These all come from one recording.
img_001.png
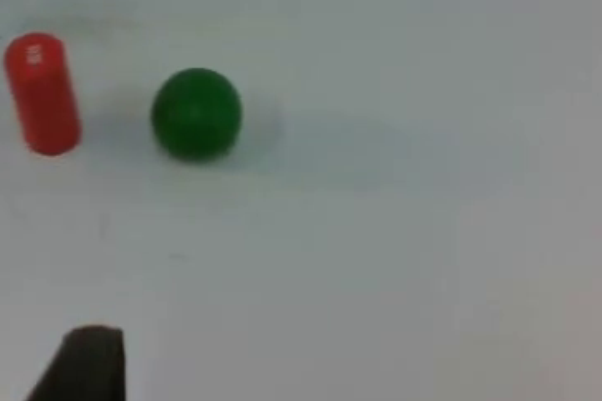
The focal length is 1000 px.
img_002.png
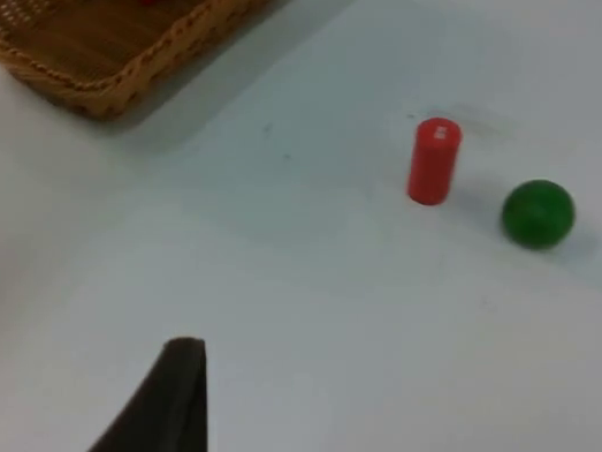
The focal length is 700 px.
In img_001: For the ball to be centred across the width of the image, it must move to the right.
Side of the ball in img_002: right.
